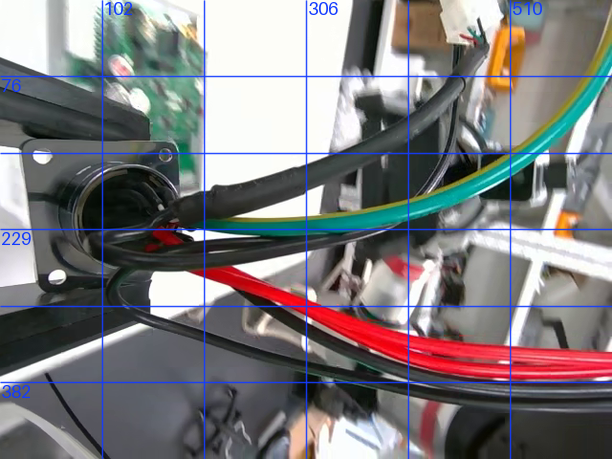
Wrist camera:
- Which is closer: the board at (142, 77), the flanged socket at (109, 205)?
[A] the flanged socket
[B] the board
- A
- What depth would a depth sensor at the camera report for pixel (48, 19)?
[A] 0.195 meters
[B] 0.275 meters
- B
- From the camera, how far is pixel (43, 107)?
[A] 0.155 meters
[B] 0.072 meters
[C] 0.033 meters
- B
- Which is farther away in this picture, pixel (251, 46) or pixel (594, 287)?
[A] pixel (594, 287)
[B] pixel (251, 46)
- A
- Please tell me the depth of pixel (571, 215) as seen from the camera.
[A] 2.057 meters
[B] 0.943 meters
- A
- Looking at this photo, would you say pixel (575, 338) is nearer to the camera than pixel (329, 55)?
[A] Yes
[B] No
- B
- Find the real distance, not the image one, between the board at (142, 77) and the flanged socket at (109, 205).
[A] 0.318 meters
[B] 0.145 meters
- A
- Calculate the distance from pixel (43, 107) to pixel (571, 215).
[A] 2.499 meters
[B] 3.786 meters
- A
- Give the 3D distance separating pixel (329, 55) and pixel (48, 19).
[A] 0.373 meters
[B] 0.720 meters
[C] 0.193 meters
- B
